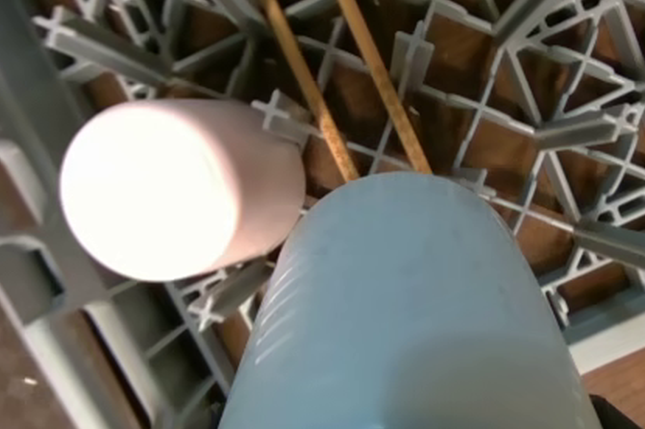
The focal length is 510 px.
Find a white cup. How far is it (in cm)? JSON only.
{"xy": [167, 191], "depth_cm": 15.5}
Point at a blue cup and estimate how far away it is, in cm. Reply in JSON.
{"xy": [414, 372], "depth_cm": 6.4}
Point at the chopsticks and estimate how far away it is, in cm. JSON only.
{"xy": [313, 90], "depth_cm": 23.2}
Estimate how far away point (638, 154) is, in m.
0.259
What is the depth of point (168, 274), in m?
0.161
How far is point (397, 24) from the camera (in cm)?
24.8
